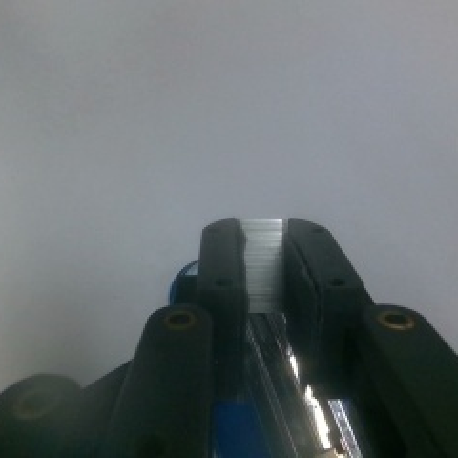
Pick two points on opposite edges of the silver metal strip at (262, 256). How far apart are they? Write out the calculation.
True span ≈ 2.4 cm
Edge pixels: (262, 220), (262, 312)
Span in pixels = 312 - 220 = 92 px
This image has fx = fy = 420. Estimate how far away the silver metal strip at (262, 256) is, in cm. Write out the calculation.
Depth = focal length · true span / span in pixels = 420 · 2.4 / 92 = 11.0 cm
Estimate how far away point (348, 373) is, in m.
0.074
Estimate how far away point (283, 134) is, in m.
0.191
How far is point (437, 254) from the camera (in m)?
0.165
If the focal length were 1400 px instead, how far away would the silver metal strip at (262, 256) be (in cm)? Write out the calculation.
Depth = focal length · true span / span in pixels = 1400 · 2.4 / 92 = 36.5 cm
